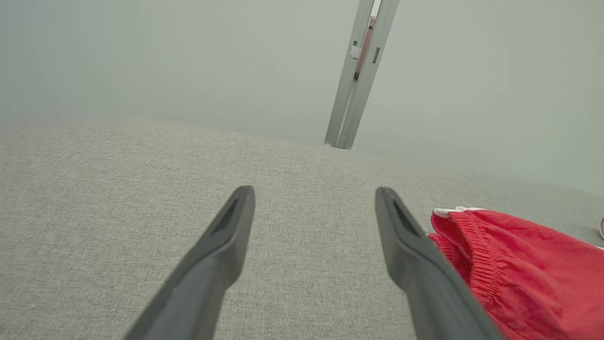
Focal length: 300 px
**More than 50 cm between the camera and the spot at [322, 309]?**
no

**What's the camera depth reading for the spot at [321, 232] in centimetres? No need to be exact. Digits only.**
29

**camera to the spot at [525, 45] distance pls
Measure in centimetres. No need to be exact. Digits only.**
71

